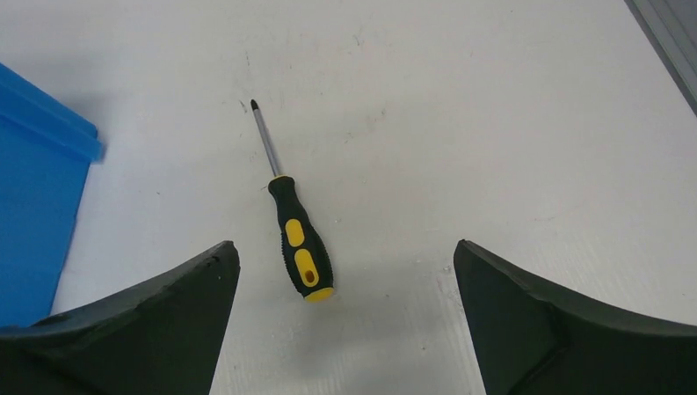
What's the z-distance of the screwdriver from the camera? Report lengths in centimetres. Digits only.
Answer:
22.3
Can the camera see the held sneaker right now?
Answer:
nope
